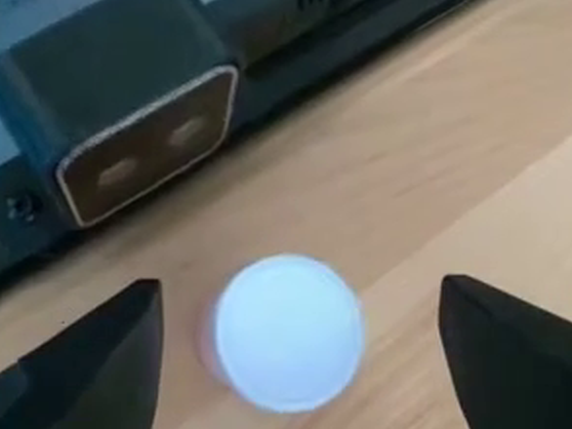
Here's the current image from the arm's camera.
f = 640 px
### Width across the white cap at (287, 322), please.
2.7 centimeters.

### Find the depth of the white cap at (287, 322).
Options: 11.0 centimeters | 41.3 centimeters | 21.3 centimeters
11.0 centimeters

